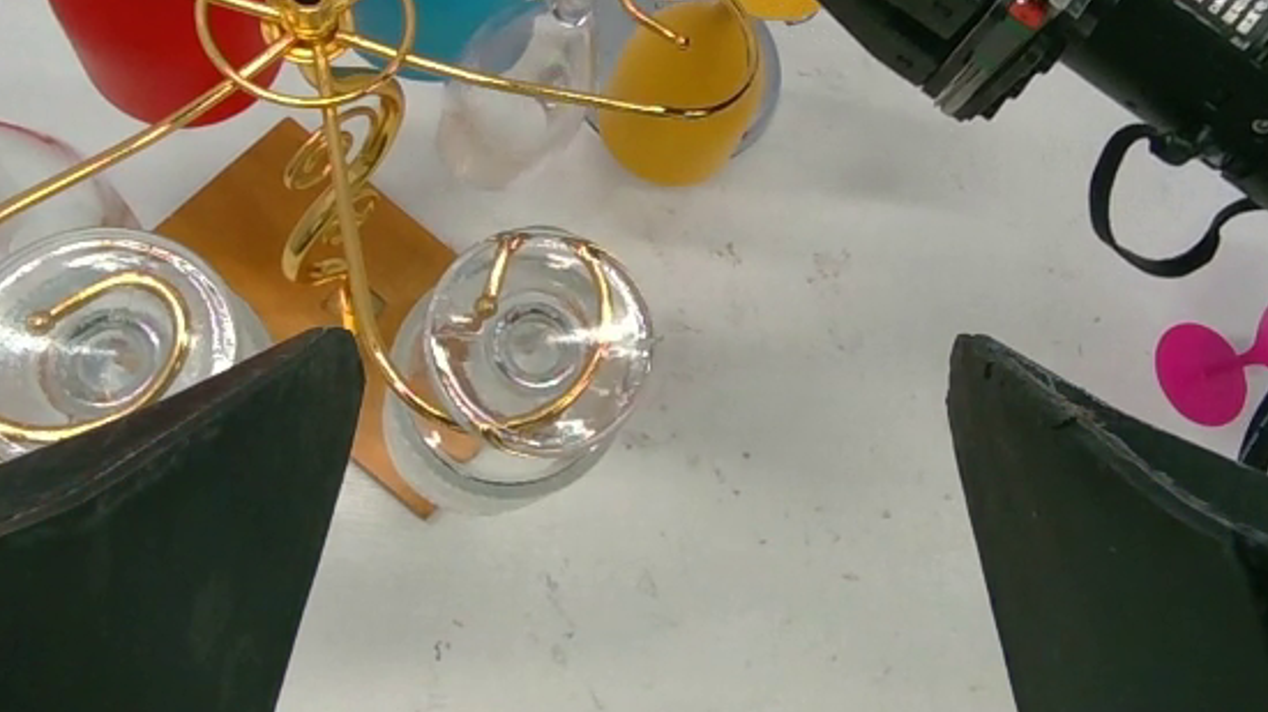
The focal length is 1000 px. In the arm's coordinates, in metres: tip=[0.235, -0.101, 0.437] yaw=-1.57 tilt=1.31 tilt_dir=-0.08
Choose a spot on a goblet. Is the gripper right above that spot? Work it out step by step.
Goblet: at (524, 339)
Where the gripper would land: (522, 492)
Gap right in the picture ≈ -0.009 m
Gap up in the picture ≈ 0.029 m
Picture right, in the arm's axes = (cos(yaw), sin(yaw)) = (cos(-1.57), sin(-1.57)) = (0.001, -1.000)
Picture up, in the arm's axes = (-sin(yaw), cos(yaw)) = (1.000, 0.001)
Move = gap right · picture right + gap up · picture up = -0.009 · (0.001, -1.000) + 0.029 · (1.000, 0.001) = (0.029, 0.009) m
Target = tip + move = (0.235, -0.101) + (0.029, 0.009) = (0.264, -0.092) m
Length of the move = √(0.029² + 0.009²) = 0.030 m
Lined up (within 0.02 m)? 0.030 ≥ 0.02, so no
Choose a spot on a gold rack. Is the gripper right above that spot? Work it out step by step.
Gold rack: at (307, 3)
Where the gripper would land: (522, 492)
Gap right in the picture ≈ -0.074 m
Gap up in the picture ≈ 0.121 m
Picture right, in the arm's axes = (cos(yaw), sin(yaw)) = (cos(-1.57), sin(-1.57)) = (0.001, -1.000)
Picture up, in the arm's axes = (-sin(yaw), cos(yaw)) = (1.000, 0.001)
Move = gap right · picture right + gap up · picture up = -0.074 · (0.001, -1.000) + 0.121 · (1.000, 0.001) = (0.121, 0.074) m
Target = tip + move = (0.235, -0.101) + (0.121, 0.074) = (0.356, -0.027) m
Length of the move = √(0.121² + 0.074²) = 0.142 m
Lined up (within 0.02 m)? 0.142 ≥ 0.02, so no
